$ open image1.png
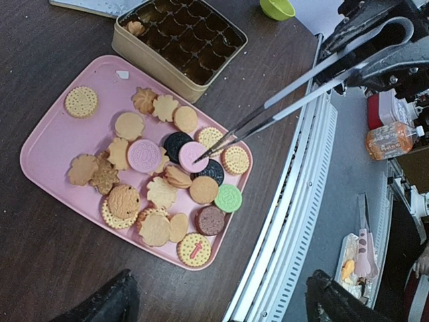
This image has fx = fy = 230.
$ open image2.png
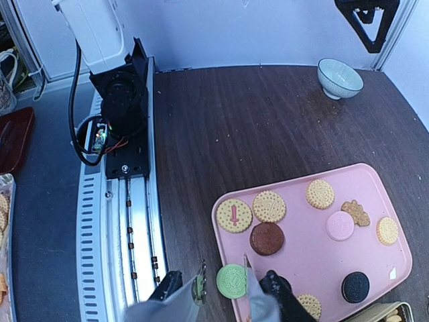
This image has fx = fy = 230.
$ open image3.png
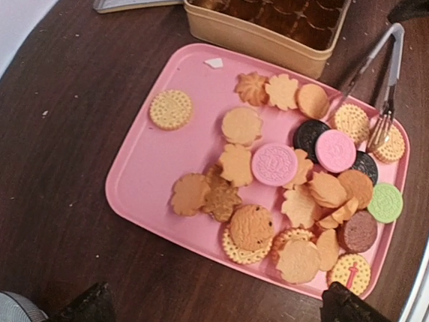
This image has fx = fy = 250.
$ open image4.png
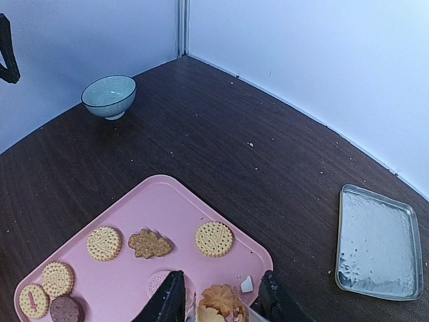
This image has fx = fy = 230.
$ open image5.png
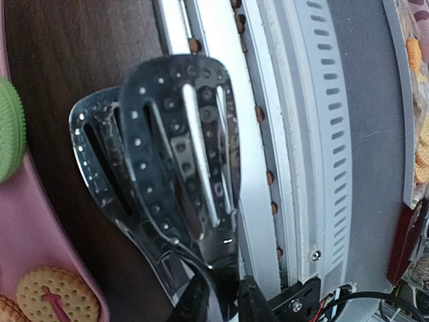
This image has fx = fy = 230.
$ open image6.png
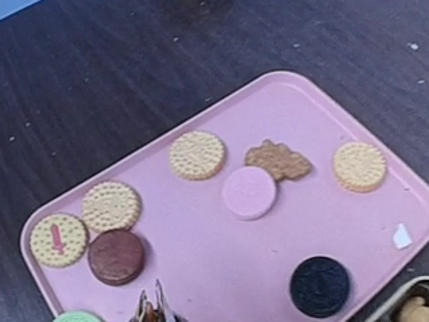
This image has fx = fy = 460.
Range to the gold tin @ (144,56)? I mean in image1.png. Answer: about 297 mm
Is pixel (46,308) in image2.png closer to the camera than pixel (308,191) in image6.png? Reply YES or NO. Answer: YES
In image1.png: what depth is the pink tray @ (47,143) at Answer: about 236 mm
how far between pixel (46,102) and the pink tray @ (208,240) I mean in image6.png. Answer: about 227 mm
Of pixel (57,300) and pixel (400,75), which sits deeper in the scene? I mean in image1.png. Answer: pixel (57,300)
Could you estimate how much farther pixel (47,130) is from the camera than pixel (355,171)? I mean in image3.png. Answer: about 71 mm
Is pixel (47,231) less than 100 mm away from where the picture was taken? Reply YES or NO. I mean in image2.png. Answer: NO
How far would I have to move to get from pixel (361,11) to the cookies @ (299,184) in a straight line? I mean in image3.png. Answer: about 313 mm
